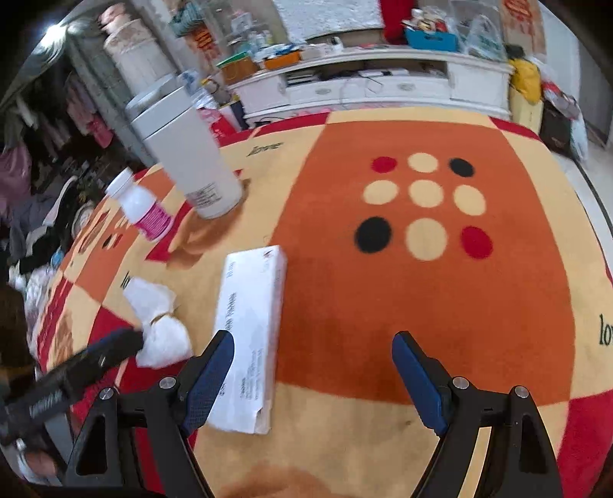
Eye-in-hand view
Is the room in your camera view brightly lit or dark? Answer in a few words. Brightly lit overall
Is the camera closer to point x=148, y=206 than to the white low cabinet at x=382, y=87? yes
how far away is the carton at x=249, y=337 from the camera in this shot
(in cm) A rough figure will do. It's roughly 14 cm from the lens.
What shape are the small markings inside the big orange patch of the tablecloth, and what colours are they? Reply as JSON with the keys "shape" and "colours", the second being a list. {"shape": "round dots", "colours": ["cream", "red", "black"]}
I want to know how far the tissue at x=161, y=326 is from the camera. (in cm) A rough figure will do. Around 15 cm.
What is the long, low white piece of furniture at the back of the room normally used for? It is normally used for storing things and for holding items on its top.
